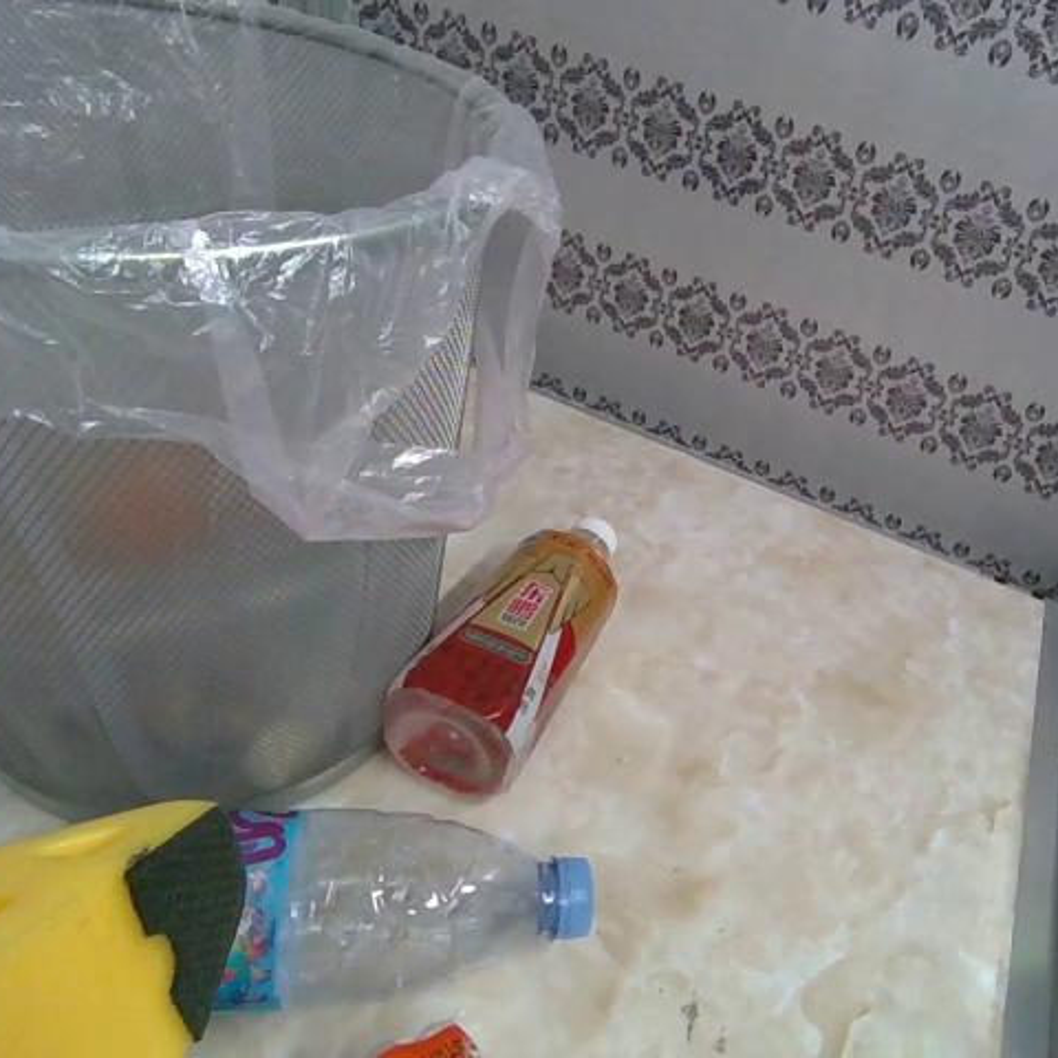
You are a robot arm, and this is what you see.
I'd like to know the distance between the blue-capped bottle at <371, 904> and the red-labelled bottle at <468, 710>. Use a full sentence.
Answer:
A string stretched from the blue-capped bottle at <371, 904> to the red-labelled bottle at <468, 710> would measure 8.9 centimeters.
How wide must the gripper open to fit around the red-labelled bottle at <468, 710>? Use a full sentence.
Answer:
The red-labelled bottle at <468, 710> is roughly 6.2 centimeters across.
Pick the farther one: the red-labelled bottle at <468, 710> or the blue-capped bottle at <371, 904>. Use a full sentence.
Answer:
Of the red-labelled bottle at <468, 710> and the blue-capped bottle at <371, 904>, the camera is farther from the red-labelled bottle.
